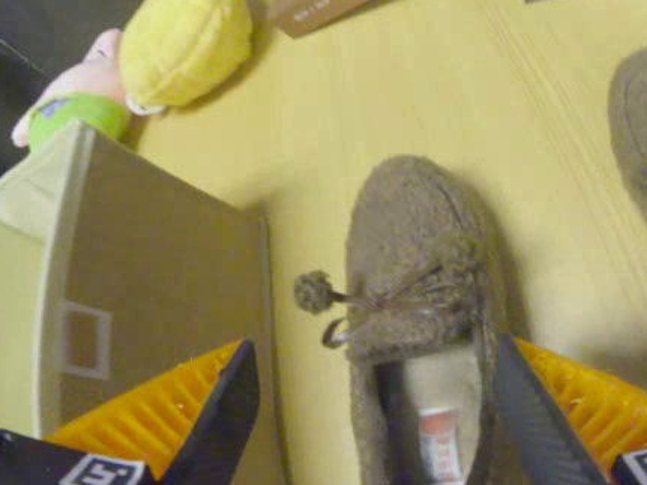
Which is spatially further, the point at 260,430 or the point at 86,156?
the point at 260,430

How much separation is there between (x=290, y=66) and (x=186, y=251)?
260 mm

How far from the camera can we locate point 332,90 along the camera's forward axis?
1.317 feet

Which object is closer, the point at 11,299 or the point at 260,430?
the point at 260,430

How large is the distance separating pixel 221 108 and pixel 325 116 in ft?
0.479

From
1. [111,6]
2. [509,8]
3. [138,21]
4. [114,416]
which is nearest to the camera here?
[114,416]

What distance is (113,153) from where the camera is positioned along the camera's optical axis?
26.4cm

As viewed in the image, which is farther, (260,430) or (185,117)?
(185,117)

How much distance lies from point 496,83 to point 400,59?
9.6cm

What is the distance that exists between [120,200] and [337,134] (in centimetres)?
18.6

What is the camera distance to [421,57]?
14.20 inches

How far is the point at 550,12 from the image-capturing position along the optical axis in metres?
0.306

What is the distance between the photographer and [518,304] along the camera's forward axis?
0.249m

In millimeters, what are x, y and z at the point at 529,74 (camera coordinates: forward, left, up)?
(299, -142, 130)

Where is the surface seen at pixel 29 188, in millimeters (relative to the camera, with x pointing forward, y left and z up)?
(317, 218, 35)

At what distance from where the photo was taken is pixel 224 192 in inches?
16.57

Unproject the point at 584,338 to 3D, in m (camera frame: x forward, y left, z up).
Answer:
(0.222, -0.129, -0.061)

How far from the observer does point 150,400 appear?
0.115 metres

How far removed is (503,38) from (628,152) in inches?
7.30

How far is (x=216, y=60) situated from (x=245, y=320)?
304 millimetres

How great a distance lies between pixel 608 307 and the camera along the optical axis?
0.220 meters

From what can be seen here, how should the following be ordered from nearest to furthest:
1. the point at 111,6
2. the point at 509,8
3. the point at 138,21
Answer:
the point at 509,8 → the point at 138,21 → the point at 111,6

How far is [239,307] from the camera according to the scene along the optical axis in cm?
31.9
